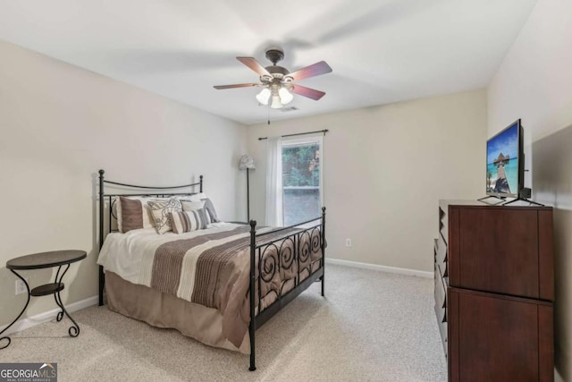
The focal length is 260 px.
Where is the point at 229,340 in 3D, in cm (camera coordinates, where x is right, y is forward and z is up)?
(-38, 174, -100)

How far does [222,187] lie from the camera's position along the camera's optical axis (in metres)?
4.53

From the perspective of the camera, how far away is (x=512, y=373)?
4.58ft

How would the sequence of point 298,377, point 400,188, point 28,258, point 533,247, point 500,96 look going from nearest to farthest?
point 533,247, point 298,377, point 28,258, point 500,96, point 400,188

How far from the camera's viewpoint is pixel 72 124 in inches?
103

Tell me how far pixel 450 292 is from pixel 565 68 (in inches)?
54.7

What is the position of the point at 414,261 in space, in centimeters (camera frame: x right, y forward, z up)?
(179, 362, -98)

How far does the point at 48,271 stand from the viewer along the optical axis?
246 centimetres

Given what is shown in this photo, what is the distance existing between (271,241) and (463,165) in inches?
108

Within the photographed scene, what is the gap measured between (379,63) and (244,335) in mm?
2674

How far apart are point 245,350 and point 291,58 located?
2.48m

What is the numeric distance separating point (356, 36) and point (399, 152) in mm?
2044

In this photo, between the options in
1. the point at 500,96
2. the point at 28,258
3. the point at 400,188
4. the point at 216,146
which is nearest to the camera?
the point at 28,258

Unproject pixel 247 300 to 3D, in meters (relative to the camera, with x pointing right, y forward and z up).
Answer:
(-0.27, 1.83, -0.77)

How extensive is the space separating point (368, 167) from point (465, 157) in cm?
121

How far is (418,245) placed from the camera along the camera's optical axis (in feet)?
11.8

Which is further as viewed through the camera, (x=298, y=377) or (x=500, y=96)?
(x=500, y=96)

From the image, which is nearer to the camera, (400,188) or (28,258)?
(28,258)

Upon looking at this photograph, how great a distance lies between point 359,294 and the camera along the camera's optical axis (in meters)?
3.02

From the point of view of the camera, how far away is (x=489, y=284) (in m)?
1.45

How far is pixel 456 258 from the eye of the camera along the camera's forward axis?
5.00 feet

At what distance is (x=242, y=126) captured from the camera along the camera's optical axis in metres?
4.97

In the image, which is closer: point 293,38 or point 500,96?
point 293,38
